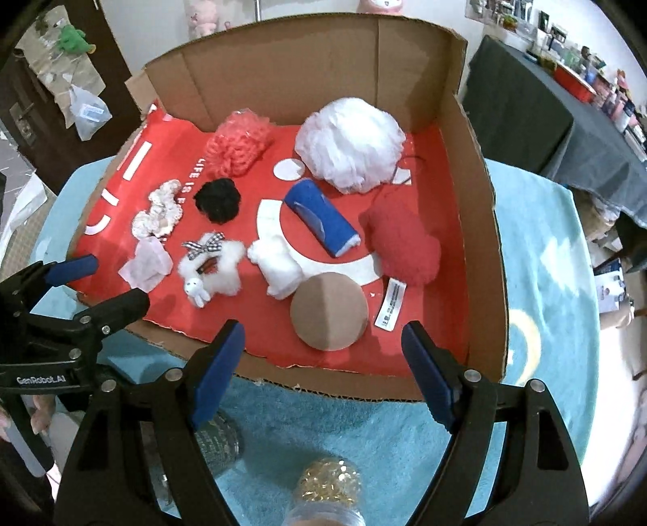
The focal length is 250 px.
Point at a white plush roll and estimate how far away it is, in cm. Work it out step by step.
Location: (277, 265)
Edge pixels: (259, 237), (291, 294)
Size in pixels = √((291 − 259)² + (294 − 237)²) = 65 px
True size ≈ 4.9 cm
Distance from the camera = focal length × true size ÷ size in pixels = 250 × 4.9 ÷ 65 = 18.8 cm
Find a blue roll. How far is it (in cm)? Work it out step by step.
Location: (322, 219)
Edge pixels: (309, 229), (335, 207)
Size in pixels = √((335 − 309)² + (229 − 207)²) = 34 px
True size ≈ 2.7 cm
Distance from the camera = focal length × true size ÷ size in pixels = 250 × 2.7 ÷ 34 = 19.9 cm
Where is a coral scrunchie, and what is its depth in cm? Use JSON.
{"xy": [239, 146], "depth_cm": 20.3}
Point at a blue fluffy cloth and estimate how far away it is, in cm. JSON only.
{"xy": [356, 421], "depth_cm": 14.3}
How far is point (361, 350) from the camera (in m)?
0.160
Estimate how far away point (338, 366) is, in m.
0.156
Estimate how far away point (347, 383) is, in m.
0.131
